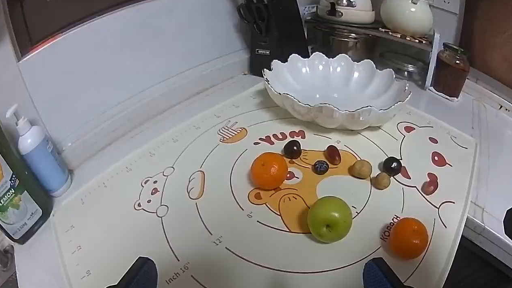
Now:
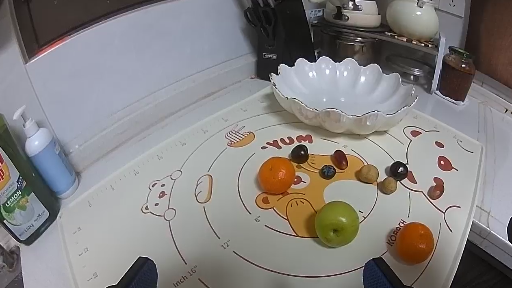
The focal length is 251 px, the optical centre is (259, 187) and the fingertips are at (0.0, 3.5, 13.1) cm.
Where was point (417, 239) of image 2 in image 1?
[411, 234]
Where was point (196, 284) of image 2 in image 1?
[189, 281]
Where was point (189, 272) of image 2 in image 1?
[181, 269]
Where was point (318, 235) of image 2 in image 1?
[311, 231]
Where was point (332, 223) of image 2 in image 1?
[325, 218]
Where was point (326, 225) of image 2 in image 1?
[319, 221]
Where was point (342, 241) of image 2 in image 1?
[335, 237]
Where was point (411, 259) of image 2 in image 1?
[406, 254]
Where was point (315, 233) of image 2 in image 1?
[308, 229]
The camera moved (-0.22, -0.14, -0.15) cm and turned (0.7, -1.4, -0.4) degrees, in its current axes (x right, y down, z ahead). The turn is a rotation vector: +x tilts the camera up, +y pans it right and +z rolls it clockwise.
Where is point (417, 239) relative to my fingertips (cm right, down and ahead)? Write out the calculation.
Same point in image 1: (411, 234)
Lens distortion: too large to triangulate
Depth ≈ 22.0 cm
Right of the camera ≈ 16.5 cm
Down from the camera ≈ 5.3 cm
Offset = (right, down, depth) - fingertips = (16.5, 5.3, 22.0) - (0.0, 3.5, 13.1) = (16.5, 1.8, 8.9) cm
If I closed now, would that point be between the fingertips? no
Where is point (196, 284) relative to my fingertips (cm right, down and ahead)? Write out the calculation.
Same point in image 1: (189, 281)
Lens distortion: small
Without the rotation = (189, 281) rotated by (-0.7, 1.4, 0.4) degrees = (195, 283)
Shift in x = 195 - 196 = -1 px, too small to triangulate
Depth ≈ 24.8 cm
Right of the camera ≈ -6.8 cm
Down from the camera ≈ 10.3 cm
Offset = (right, down, depth) - fingertips = (-6.8, 10.3, 24.8) - (0.0, 3.5, 13.1) = (-6.8, 6.8, 11.7) cm
If I closed now, would that point be between the fingertips? no
